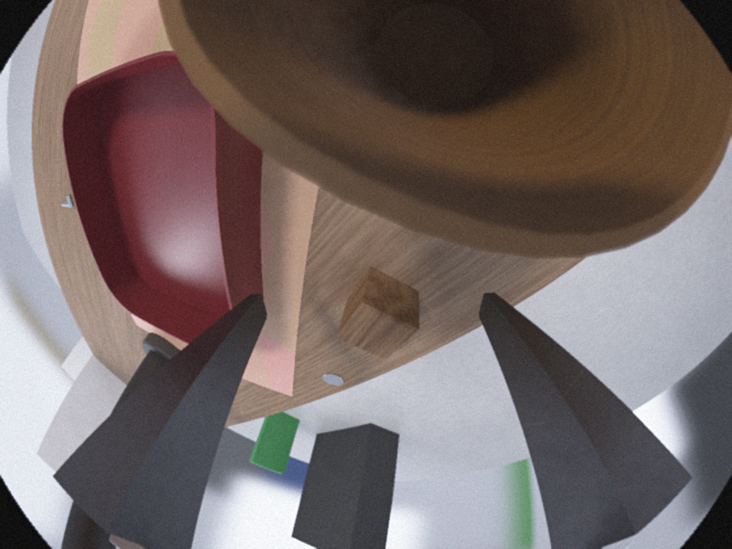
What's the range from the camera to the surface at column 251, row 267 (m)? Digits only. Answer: 0.150
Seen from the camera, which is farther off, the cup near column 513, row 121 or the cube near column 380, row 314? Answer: cube
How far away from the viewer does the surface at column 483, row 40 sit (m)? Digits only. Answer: 0.069
